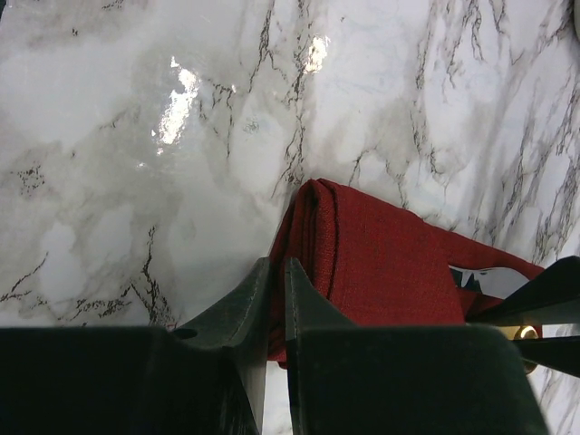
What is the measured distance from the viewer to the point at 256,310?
10.0 centimetres

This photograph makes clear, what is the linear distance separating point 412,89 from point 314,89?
6.6 centimetres

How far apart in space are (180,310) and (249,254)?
3.8 centimetres

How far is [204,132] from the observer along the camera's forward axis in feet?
0.46

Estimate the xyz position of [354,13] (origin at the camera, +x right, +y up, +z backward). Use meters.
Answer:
(0.030, 0.098, -0.168)

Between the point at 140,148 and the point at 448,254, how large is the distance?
176mm

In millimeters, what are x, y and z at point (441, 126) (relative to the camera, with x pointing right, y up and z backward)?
(90, 56, -214)

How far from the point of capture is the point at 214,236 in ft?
0.50

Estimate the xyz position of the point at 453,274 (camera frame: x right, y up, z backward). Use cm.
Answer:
(9.7, -3.3, -21.3)

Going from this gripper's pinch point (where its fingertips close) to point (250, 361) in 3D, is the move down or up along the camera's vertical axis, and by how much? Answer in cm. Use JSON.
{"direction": "down", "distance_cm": 1.8}

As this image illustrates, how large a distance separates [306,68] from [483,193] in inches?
6.46

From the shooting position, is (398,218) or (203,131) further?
(398,218)

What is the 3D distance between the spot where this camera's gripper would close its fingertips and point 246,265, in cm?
1.9

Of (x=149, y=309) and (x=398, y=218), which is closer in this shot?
(x=149, y=309)

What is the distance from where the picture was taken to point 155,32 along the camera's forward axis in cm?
12.6

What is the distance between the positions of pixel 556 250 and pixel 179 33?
1.193 feet

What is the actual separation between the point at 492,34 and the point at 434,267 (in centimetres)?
15.6

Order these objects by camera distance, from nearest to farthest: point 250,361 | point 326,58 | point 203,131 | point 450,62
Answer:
point 250,361 → point 203,131 → point 326,58 → point 450,62

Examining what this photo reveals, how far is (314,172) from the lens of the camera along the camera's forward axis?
172mm

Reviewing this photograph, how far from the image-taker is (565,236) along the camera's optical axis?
334 mm

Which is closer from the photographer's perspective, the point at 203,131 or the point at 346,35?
the point at 203,131

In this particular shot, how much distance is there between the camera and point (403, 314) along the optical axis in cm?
17.7

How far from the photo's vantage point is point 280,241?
16.6 cm

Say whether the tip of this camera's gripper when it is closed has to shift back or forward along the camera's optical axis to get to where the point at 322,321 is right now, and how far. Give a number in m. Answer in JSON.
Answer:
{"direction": "back", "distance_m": 0.066}

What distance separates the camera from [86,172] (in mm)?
122

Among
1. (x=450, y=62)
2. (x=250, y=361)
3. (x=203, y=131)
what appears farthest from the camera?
(x=450, y=62)

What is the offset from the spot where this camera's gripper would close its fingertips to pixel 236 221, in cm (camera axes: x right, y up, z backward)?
(-1.8, 1.9, -0.6)
